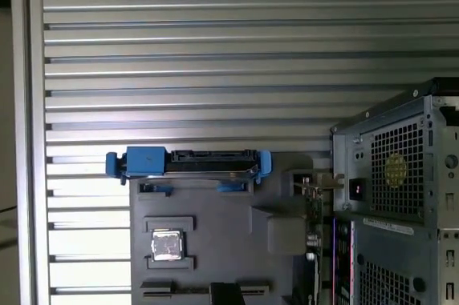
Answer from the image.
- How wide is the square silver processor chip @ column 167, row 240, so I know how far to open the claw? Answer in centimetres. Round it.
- About 4 cm.
